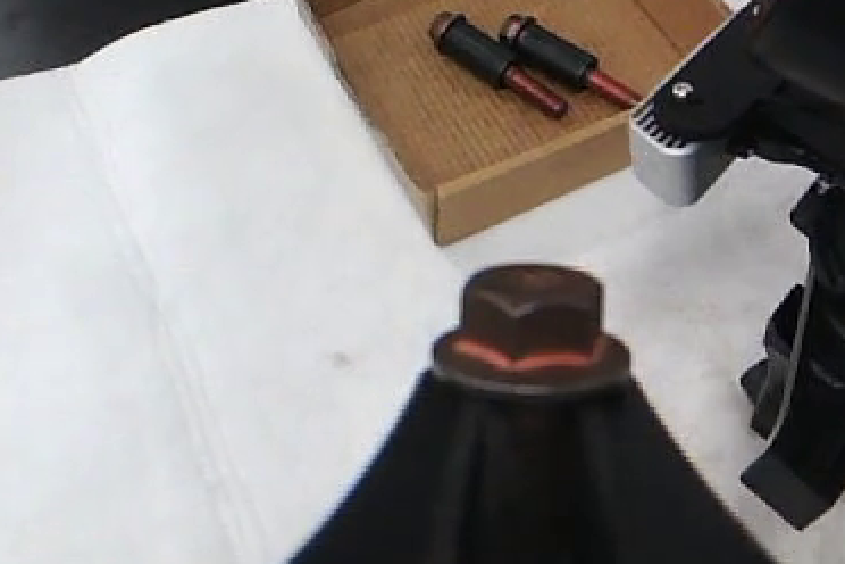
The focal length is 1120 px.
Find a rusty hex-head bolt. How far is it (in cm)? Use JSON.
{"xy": [530, 335], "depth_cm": 10.4}
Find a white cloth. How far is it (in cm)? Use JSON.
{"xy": [110, 308], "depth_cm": 43.7}
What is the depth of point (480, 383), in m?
0.10
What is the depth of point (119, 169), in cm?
47.6
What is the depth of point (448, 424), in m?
0.10
